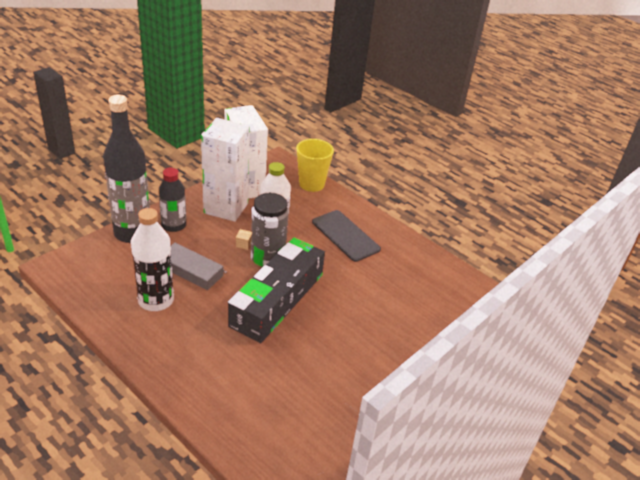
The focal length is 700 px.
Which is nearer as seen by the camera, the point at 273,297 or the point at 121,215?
the point at 273,297

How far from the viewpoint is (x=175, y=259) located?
132.9cm

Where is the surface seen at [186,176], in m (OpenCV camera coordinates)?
(-0.603, -0.287, 3.150)

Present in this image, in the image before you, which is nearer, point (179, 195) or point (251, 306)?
point (251, 306)

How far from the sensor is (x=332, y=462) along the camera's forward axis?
105.2 centimetres

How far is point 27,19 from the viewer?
4.26 meters

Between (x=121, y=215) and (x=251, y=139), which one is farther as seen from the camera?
(x=251, y=139)

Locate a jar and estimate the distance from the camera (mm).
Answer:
[268,227], 1299 mm

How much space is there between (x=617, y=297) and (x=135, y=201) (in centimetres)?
212.0

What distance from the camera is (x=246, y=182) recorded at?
147.7 centimetres

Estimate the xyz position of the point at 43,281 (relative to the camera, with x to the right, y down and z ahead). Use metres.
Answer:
(-0.512, 0.077, 1.292)

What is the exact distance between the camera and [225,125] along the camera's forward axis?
1397mm

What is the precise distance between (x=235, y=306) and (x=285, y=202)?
0.747 ft

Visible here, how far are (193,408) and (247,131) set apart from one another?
56.8cm

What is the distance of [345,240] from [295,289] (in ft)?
0.73

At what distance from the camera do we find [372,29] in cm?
392.2

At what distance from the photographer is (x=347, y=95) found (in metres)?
3.72

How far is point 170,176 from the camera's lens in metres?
1.36
